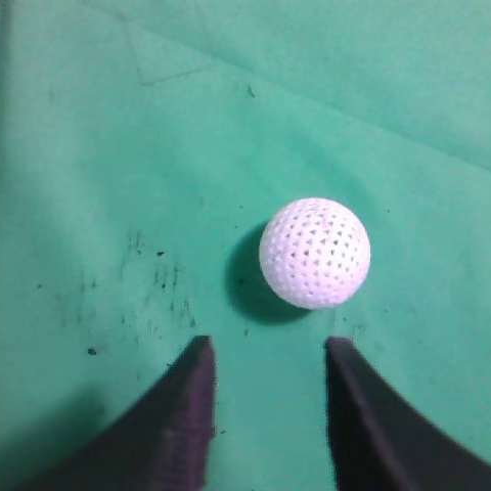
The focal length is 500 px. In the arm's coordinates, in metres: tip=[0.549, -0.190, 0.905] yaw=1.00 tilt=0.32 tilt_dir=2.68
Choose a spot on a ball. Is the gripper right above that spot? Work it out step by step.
Ball: at (314, 254)
Going straight down, the gripper lands at: (268, 281)
Error right in the picture ≈ 0.016 m
Error up in the picture ≈ 0.010 m
Picture right, in the arm's axes = (cos(yaw), sin(yaw)) = (cos(1.00), sin(1.00)) = (0.540, 0.841)
Picture up, in the arm's axes = (-sin(yaw), cos(yaw)) = (-0.841, 0.540)
Move = error right * picture right + error up * picture up = 0.016 * (0.540, 0.841) + 0.010 * (-0.841, 0.540) = (0.000, 0.019) m
Target = tip + move = (0.549, -0.190) + (0.000, 0.019) = (0.549, -0.171) m
Length of the move = sqrt(0.000^2 + 0.019^2) = 0.019 m
Lined up (within 0.02 m)? 0.019 < 0.02, so yes
